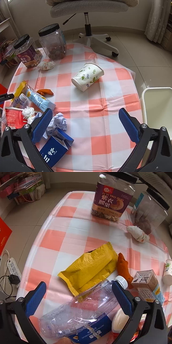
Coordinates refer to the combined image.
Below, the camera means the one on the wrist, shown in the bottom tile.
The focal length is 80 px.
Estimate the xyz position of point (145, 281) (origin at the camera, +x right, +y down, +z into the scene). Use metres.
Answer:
(0.110, 0.040, 0.115)

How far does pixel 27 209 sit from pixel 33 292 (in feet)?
3.056

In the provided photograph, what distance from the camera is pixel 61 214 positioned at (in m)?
0.224

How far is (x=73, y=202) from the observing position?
24.9 cm

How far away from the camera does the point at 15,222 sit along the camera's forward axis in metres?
0.518

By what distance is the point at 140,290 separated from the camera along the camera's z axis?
13.3cm

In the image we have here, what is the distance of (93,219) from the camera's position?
0.225 m

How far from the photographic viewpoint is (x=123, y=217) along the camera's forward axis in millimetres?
243

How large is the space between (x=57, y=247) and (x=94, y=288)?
126 millimetres

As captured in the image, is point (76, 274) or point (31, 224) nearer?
point (76, 274)

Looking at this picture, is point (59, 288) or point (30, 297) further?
point (59, 288)

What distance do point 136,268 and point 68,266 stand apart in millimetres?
175

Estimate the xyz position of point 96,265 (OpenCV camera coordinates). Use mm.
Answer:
(21, 14, 158)

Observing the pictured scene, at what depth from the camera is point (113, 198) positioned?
0.502 ft

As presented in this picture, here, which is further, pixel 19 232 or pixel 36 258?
pixel 19 232

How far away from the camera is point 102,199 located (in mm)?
165

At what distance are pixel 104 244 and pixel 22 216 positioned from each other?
0.847 metres
